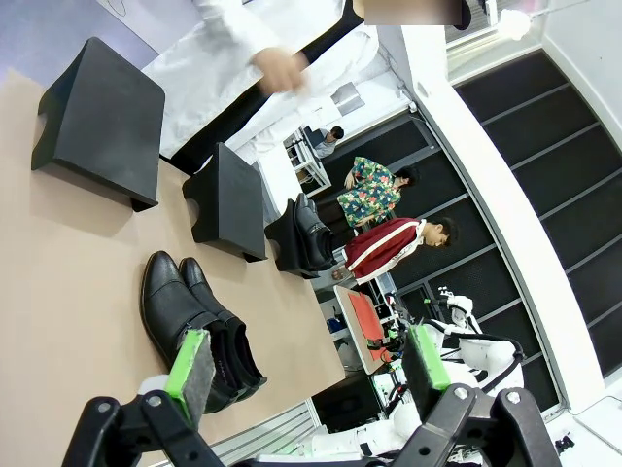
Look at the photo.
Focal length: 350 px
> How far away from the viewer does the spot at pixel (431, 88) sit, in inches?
185.9 in
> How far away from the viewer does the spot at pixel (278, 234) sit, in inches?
45.5 in
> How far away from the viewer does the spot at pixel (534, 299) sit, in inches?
147.1 in
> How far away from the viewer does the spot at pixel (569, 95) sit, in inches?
154.3 in
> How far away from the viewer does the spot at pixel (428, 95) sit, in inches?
195.1 in
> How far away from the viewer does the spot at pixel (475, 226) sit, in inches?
178.6 in
